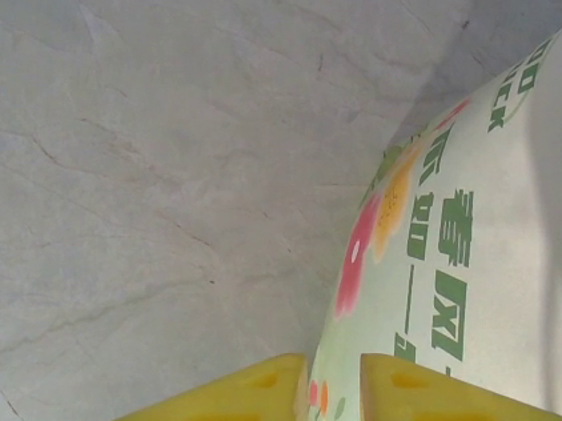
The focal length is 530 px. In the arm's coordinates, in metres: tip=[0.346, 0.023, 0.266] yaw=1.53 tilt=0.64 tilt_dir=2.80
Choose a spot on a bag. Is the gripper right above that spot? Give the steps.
Bag: pixel (485, 303)
Going straight down, the gripper lands at: (247, 300)
Error right in the picture: about 0.035 m
Error up in the picture: about 0.012 m
Picture right, in the arm's axes = (cos(yaw), sin(yaw)) = (cos(1.53), sin(1.53)) = (0.041, 0.999)
Picture up, in the arm's axes = (-sin(yaw), cos(yaw)) = (-0.999, 0.041)
Move = error right * picture right + error up * picture up = 0.035 * (0.041, 0.999) + 0.012 * (-0.999, 0.041) = (-0.011, 0.035) m
New position = tip + move = (0.346, 0.023) + (-0.011, 0.035) = (0.335, 0.058) m
Length of the move = sqrt((-0.011)^2 + 0.035^2) = 0.037 m
Lined up (within 0.02 m)? 0.037 >= 0.02, so no
